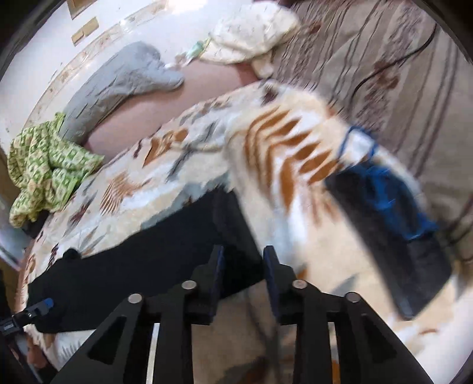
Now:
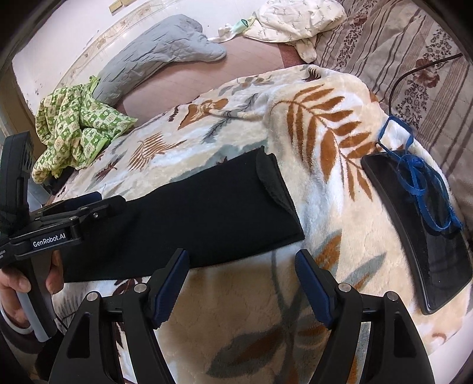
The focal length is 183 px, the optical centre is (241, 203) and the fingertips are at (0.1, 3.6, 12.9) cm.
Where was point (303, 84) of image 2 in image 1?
[259, 110]
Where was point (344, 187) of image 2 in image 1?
[308, 216]
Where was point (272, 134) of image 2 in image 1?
[232, 167]
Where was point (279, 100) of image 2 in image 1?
[235, 132]
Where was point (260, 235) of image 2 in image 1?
[230, 279]
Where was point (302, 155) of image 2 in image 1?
[262, 189]
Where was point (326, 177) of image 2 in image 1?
[288, 211]
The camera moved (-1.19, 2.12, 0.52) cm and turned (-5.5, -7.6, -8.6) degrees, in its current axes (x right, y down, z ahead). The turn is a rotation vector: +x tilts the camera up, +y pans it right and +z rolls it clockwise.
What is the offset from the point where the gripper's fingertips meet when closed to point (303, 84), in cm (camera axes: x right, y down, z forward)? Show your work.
Match in image 1: (259, 110)
Lens distortion: too large to triangulate
Depth by eye ~ 18.6 cm
Right of the camera ~ 8.0 cm
Down from the camera ~ -15.2 cm
Offset = (right, down, depth) - fingertips = (8.0, -15.2, 18.6) - (0.1, 3.6, 12.9) = (7.9, -18.8, 5.7) cm
Is that point where the fingertips would close? no
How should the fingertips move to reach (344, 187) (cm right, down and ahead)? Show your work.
Match in image 1: (308, 216)
Lens distortion: too large to triangulate
Depth by eye ~ 13.1 cm
Right of the camera ~ 8.4 cm
Down from the camera ~ -1.3 cm
Offset = (right, down, depth) - fingertips = (8.4, -1.3, 13.1) - (0.1, 3.6, 12.9) = (8.3, -4.9, 0.2) cm
Is that point where the fingertips would close? no
